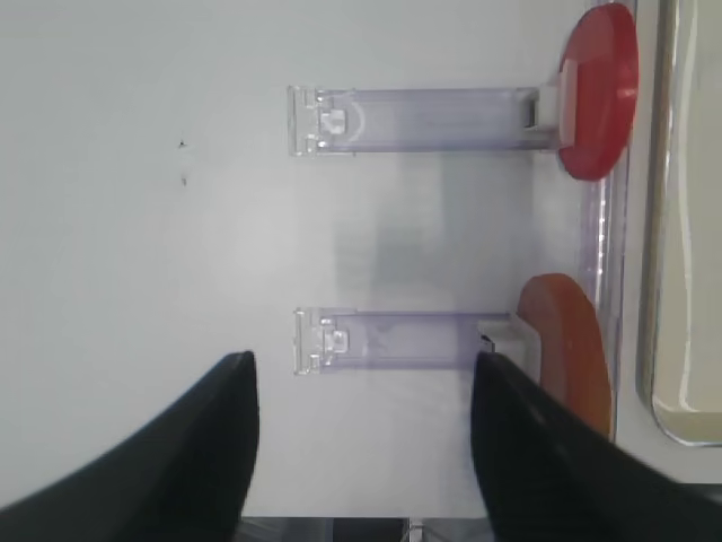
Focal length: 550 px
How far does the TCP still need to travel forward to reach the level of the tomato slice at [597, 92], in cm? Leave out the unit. 15.5
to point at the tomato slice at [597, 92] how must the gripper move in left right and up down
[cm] 10.6 right, then 4.3 up
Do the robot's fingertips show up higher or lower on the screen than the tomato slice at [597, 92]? lower
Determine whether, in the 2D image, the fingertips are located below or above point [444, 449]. above
